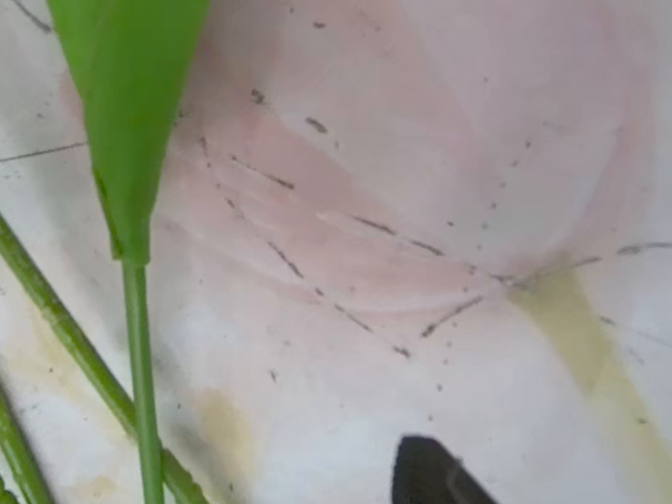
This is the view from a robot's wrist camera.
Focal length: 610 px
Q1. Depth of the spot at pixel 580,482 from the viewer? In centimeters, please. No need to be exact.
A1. 15

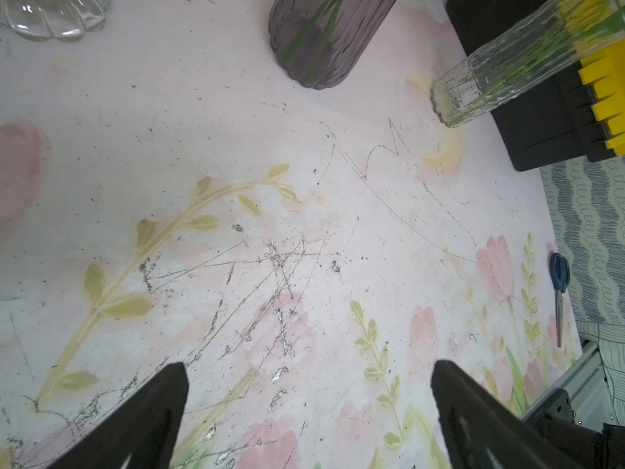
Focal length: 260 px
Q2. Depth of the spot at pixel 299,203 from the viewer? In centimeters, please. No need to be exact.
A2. 27

